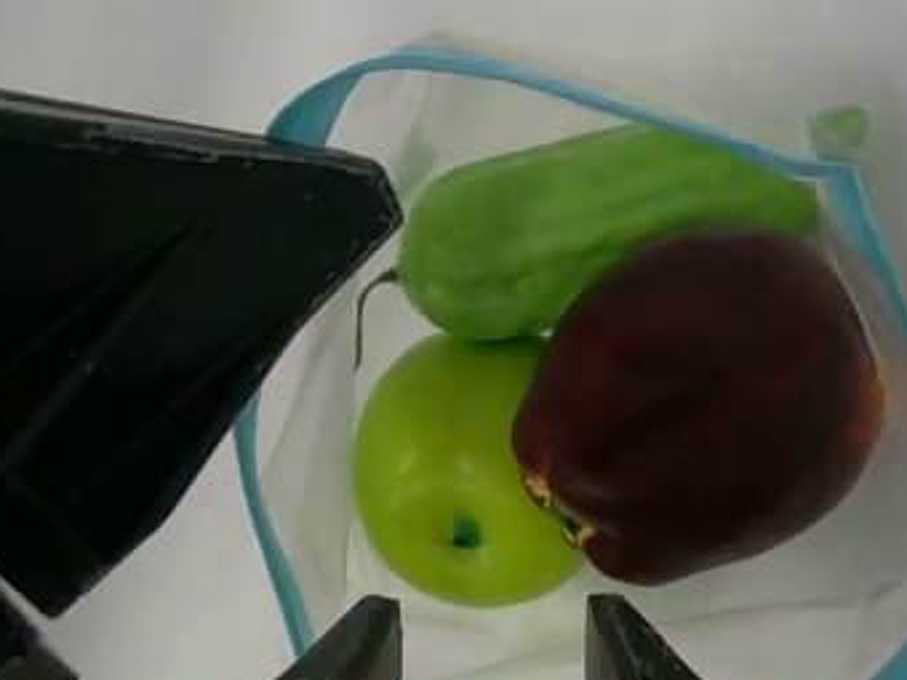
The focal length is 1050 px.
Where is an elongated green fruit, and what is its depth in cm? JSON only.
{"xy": [508, 236], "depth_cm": 25.3}
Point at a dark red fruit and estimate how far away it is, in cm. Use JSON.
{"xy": [697, 417], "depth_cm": 21.5}
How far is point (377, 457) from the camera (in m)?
0.26
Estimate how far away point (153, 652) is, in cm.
44.9
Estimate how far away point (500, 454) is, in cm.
24.3
